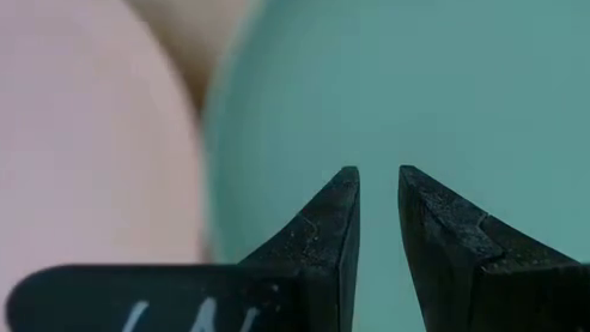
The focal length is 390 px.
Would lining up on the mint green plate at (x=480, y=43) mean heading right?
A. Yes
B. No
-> A
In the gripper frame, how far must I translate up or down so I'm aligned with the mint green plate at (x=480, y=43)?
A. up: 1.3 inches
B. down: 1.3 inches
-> A
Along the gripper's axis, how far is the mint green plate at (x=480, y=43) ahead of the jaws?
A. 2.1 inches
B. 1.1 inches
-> A
